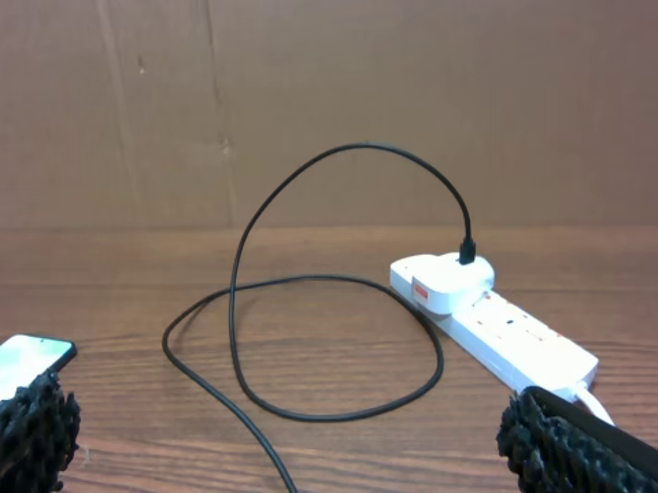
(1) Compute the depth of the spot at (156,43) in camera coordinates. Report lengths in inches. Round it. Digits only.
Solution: 21
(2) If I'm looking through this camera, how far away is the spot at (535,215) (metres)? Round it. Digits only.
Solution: 0.62
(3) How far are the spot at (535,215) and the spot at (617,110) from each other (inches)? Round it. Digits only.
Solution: 6
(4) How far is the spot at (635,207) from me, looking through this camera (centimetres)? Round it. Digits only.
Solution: 60
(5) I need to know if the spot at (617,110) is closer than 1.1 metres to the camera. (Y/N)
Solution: Y
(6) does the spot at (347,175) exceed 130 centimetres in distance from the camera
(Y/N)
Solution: N
